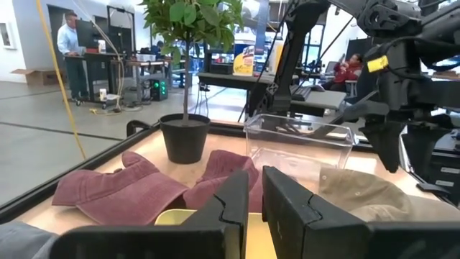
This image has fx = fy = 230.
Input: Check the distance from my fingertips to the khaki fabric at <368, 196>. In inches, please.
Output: 15.4 inches
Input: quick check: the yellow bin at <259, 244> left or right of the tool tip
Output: right
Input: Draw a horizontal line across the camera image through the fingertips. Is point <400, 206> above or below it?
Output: below
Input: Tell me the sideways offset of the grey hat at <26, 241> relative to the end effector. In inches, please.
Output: left 8.8 inches
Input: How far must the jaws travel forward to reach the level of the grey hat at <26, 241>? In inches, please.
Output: 3.5 inches
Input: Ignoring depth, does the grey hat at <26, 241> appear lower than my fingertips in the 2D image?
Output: yes
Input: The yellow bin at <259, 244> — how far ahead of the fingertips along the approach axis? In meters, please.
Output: 0.145 meters
